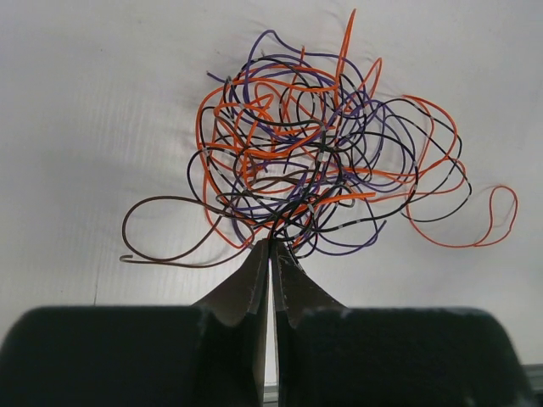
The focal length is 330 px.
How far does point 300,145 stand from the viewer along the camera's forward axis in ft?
0.787

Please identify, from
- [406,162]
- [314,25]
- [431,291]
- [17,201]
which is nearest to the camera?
[17,201]

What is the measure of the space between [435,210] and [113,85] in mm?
294

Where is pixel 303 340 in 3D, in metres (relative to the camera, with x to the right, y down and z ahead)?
(0.004, 0.012, 0.031)

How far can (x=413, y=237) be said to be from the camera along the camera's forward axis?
317mm

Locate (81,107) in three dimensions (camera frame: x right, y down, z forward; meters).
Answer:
(-0.113, -0.066, 0.209)

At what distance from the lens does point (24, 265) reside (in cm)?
21.9

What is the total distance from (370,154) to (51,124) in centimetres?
23.4

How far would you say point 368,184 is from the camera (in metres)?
0.286

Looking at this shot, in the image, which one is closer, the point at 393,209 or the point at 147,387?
the point at 147,387

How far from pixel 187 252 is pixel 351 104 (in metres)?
0.173

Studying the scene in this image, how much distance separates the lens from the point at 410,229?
0.313 meters

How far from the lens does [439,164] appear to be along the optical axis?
0.305m

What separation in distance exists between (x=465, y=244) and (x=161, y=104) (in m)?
0.322

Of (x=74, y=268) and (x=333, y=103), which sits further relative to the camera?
(x=333, y=103)

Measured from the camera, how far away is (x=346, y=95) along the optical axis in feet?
0.847

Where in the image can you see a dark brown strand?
(161, 198)

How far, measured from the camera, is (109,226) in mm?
230
